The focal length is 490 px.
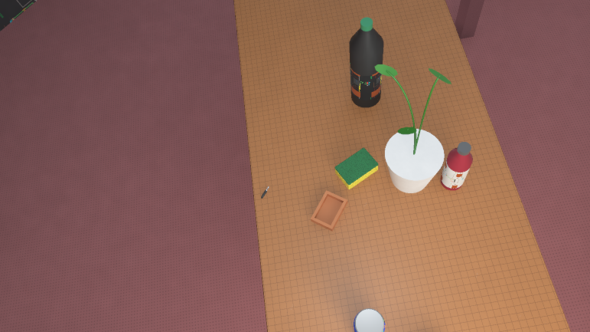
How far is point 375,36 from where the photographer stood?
46.87 inches

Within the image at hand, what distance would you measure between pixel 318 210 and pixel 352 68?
38.8 centimetres

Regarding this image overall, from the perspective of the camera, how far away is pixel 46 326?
2.09 metres

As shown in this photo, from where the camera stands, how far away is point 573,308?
185.0cm

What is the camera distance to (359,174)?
50.75 inches

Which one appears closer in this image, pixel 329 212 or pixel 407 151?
pixel 407 151

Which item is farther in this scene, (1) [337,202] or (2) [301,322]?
(1) [337,202]

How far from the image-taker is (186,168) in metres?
2.34

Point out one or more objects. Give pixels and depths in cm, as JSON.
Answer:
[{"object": "sponge", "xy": [356, 168], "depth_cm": 129.8}, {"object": "jar", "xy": [369, 327], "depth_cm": 100.9}, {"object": "tray", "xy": [329, 210], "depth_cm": 128.9}, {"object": "bottle", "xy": [457, 166], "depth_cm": 115.6}]

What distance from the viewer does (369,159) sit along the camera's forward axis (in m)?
1.30

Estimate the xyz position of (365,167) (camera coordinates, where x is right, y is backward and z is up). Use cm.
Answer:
(18.9, -129.6, -0.4)

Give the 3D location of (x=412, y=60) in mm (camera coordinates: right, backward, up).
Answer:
(360, -1473, 321)

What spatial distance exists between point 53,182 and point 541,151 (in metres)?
2.30

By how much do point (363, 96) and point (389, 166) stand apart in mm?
273

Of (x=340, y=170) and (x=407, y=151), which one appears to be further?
(x=340, y=170)

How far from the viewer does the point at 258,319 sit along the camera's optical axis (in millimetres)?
1986

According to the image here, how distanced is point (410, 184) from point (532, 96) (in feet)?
4.67

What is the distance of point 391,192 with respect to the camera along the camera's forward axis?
1293 mm
